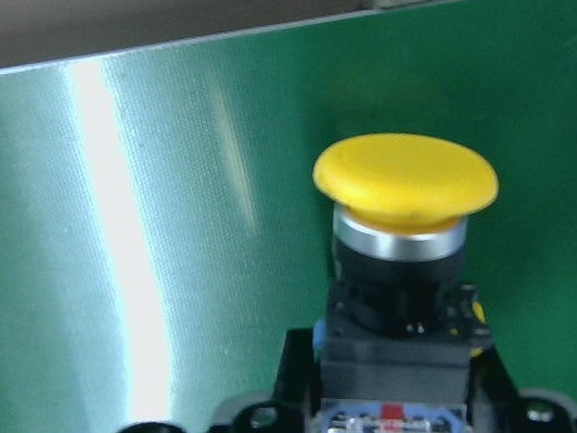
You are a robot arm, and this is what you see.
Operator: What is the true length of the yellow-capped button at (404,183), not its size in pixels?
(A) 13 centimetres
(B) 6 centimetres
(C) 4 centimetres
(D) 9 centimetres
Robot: C
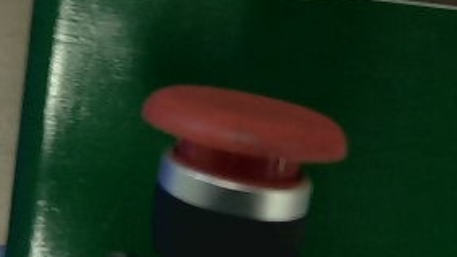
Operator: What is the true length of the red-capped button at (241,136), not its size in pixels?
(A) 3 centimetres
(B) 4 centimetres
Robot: B
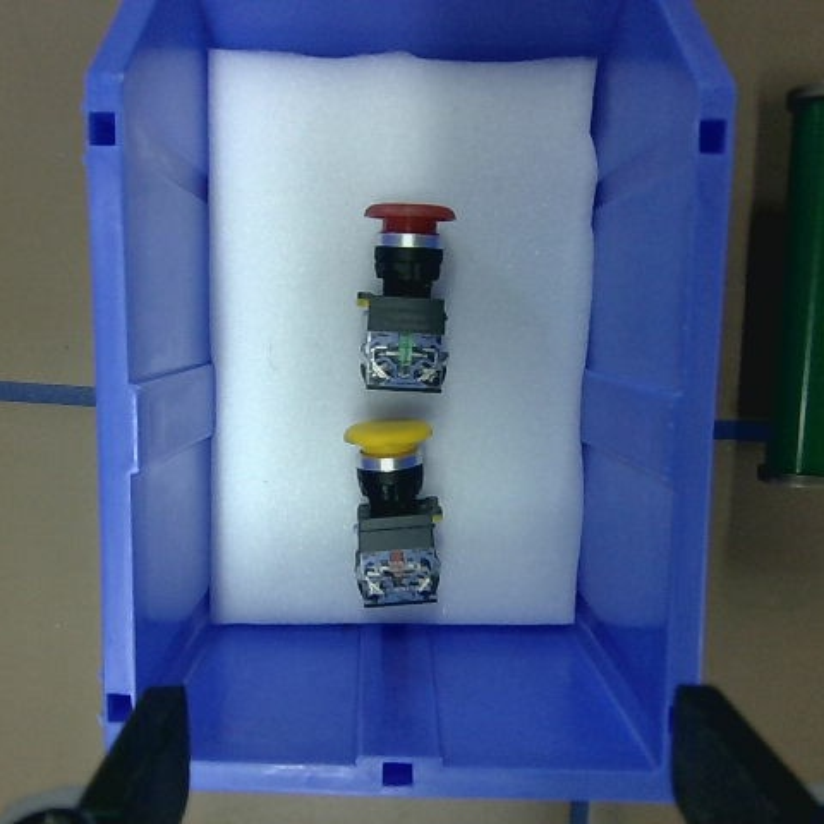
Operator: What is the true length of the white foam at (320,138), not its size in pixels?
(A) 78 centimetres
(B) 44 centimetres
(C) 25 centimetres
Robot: C
